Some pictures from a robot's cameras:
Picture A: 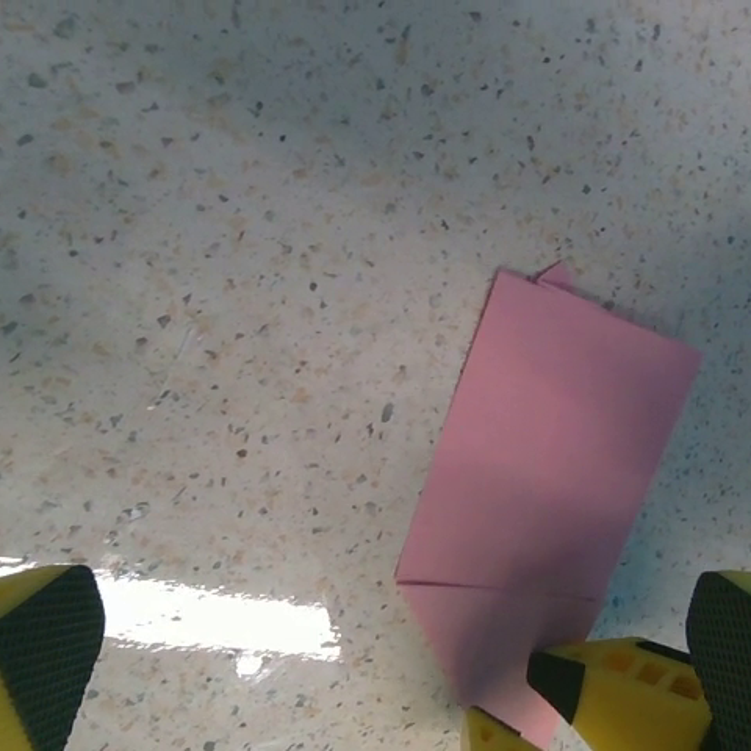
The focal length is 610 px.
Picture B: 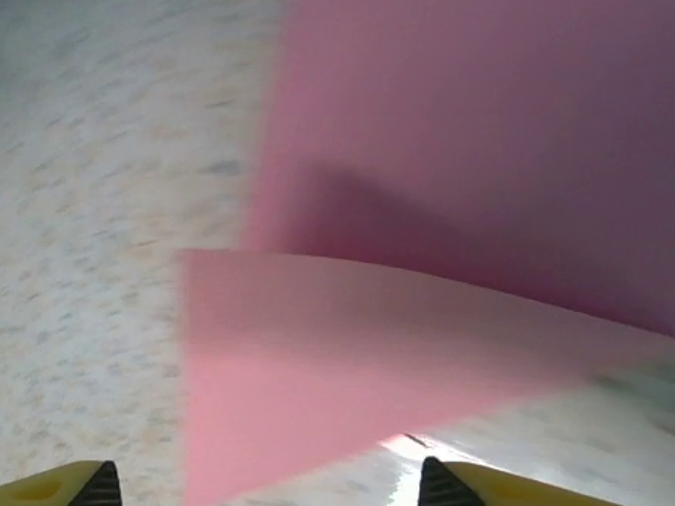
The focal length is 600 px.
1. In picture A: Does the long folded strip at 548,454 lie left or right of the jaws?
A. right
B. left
A. right
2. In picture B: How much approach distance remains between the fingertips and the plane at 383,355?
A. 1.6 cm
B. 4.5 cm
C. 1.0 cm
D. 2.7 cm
B. 4.5 cm
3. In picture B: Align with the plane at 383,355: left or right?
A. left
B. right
B. right
